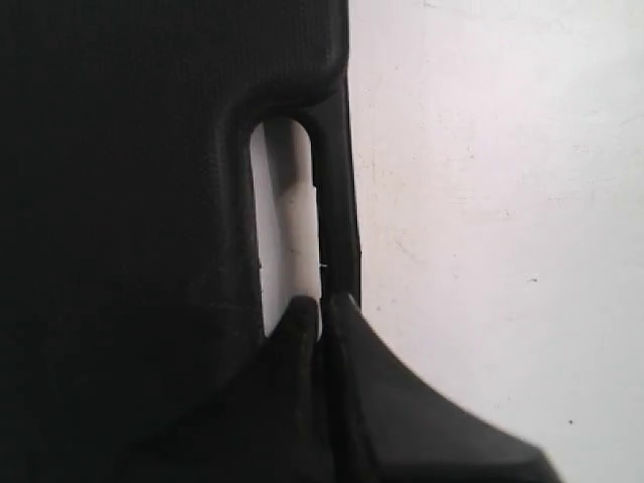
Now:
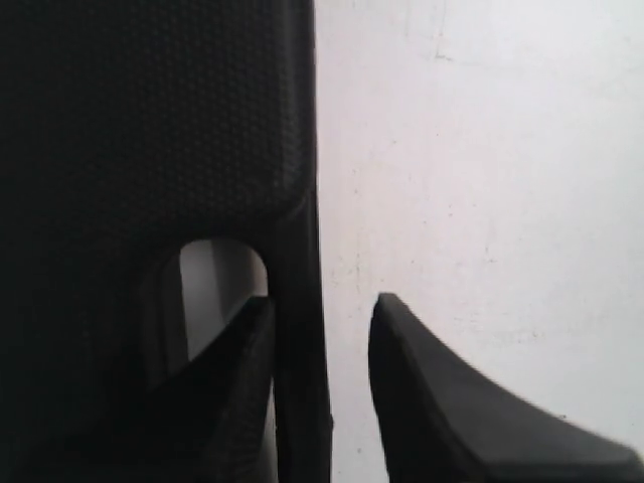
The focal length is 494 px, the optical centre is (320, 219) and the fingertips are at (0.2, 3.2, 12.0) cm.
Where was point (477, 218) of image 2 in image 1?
[460, 124]
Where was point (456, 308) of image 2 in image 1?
[447, 194]
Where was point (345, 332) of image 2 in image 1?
[367, 214]
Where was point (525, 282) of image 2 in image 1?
[499, 173]
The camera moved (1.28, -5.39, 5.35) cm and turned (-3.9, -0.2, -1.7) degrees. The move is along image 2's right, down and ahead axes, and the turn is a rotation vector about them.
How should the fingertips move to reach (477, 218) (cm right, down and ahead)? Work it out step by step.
Match in image 1: (460, 124)
Lens distortion: small
Without the rotation = (460, 124) rotated by (3.9, 0.2, 1.7) degrees = (467, 93)
Parallax in y = 93 − 218 = -125 px
Pixels from centre = 93 − 219 = -126 px
Depth = (focal length × move down − pixels from centre × move ahead) ÷ parallax = (494 × (-5.39) − (-126) × 5.35) ÷ (-125) = (-2662.66 − (-674.1)) ÷ (-125) = -1988.56 ÷ (-125) = 15.9 cm
Right of the camera = (x − centre x) × depth ÷ focal length = (477 − 320) × 15.9 ÷ 494 = 5.1 cm
Down from the camera = (y − centre y) × depth ÷ focal length = (218 − 219) × 15.9 ÷ 494 = 0.0 cm
From the fingertips = (right, down, depth) − fingertips = (5.1, 0.0, 15.9) − (0.2, 3.2, 12.0) = (4.9, -3.2, 3.9) cm
Would closing now pinch that exact spot? no
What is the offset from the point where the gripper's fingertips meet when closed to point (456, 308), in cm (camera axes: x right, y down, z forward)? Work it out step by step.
Match in image 1: (447, 194)
Lens distortion: small
Without the rotation = (447, 194) rotated by (3.9, 0.2, 1.7) degrees = (451, 164)
Parallax in y = 164 − 308 = -144 px
Pixels from centre = 164 − 219 = -55 px
Depth = (focal length × move down − pixels from centre × move ahead) ÷ parallax = (494 × (-5.39) − (-55) × 5.35) ÷ (-144) = (-2662.66 − (-294.25)) ÷ (-144) = -2368.41 ÷ (-144) = 16.4 cm
Right of the camera = (x − centre x) × depth ÷ focal length = (456 − 320) × 16.4 ÷ 494 = 4.5 cm
Down from the camera = (y − centre y) × depth ÷ focal length = (308 − 219) × 16.4 ÷ 494 = 3.0 cm
From the fingertips = (right, down, depth) − fingertips = (4.5, 3.0, 16.4) − (0.2, 3.2, 12.0) = (4.3, -0.2, 4.4) cm
Would closing now pinch that exact spot? no
